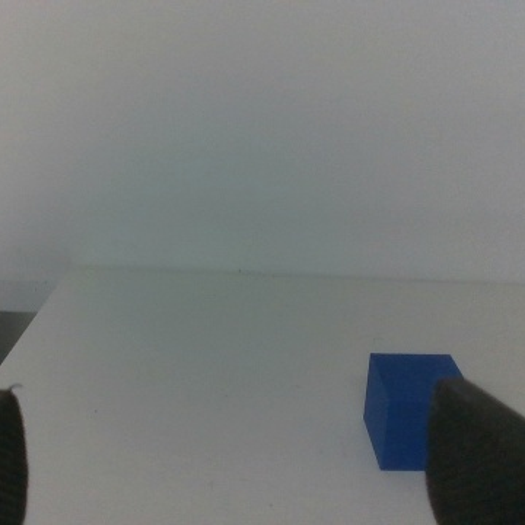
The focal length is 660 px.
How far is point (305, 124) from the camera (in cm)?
59.0
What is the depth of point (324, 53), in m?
0.566
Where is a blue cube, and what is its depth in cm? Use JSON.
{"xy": [403, 376], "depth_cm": 39.9}
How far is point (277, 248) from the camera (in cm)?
64.0
